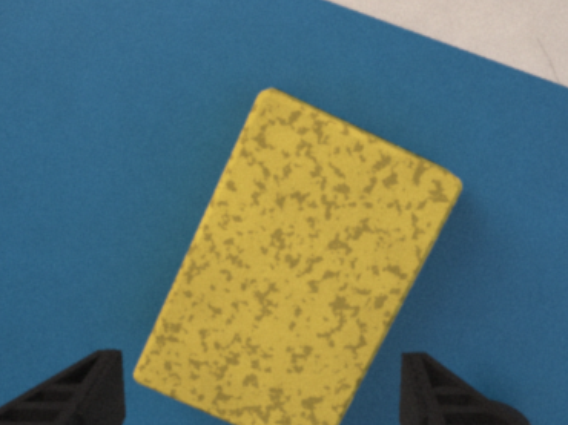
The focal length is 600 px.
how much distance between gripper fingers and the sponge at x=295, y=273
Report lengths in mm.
68 mm
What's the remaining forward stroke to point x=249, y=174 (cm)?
6.9 cm
